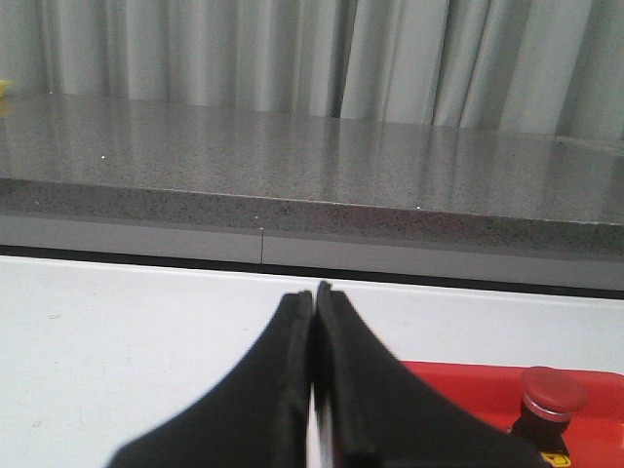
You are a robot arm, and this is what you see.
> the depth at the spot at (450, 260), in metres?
Around 0.579 m.
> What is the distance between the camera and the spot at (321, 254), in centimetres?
It's roughly 57.6 cm from the lens.
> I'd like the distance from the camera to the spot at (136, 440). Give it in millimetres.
It's 61 mm away.
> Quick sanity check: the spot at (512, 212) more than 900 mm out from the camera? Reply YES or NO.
NO.
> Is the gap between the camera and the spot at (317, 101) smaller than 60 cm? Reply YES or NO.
NO.
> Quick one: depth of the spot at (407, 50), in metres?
Maybe 1.110 m.
